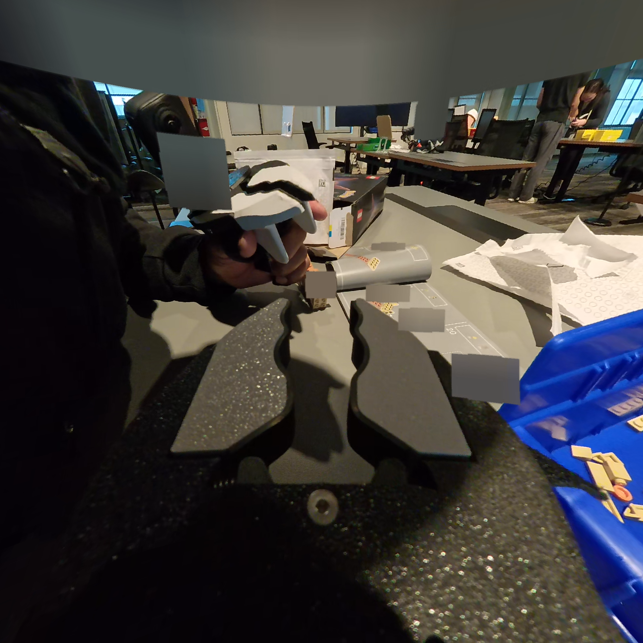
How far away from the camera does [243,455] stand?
64 mm

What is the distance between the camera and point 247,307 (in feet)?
1.075

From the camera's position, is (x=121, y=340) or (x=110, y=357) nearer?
(x=110, y=357)

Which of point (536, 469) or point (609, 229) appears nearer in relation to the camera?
point (536, 469)

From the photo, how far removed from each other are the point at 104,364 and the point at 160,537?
0.245 meters

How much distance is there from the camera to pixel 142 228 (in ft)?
1.035

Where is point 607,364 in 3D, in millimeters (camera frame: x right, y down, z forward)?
(146, 22, 138)

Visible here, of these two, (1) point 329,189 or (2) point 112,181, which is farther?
(1) point 329,189

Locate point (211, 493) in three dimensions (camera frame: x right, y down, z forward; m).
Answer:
(-0.021, 0.033, 0.052)

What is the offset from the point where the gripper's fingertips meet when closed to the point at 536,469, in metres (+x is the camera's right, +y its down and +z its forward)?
(0.048, 0.043, -0.084)

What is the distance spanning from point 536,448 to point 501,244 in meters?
0.458

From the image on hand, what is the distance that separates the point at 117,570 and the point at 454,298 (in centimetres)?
36.0

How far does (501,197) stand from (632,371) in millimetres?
5219

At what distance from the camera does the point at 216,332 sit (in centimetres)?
28.8

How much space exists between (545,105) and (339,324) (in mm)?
4648

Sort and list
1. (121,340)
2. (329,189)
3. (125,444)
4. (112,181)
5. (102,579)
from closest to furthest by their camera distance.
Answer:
1. (102,579)
2. (125,444)
3. (112,181)
4. (121,340)
5. (329,189)

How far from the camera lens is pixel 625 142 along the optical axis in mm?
2922

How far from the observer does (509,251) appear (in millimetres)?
356

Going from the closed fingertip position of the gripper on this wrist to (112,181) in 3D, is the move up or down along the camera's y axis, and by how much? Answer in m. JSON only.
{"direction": "up", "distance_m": 0.116}

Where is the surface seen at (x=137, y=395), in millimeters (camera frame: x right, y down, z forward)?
(-151, 61, 221)

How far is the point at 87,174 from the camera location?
7.85 inches

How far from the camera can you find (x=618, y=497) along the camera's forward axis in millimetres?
154

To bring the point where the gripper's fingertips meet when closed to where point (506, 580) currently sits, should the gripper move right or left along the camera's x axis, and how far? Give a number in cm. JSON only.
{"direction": "right", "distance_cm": 2.9}

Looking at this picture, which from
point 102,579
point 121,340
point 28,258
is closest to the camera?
point 102,579

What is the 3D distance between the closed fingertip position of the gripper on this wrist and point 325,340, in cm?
13.4

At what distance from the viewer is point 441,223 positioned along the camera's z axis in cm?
58.8

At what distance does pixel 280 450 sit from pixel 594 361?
160mm
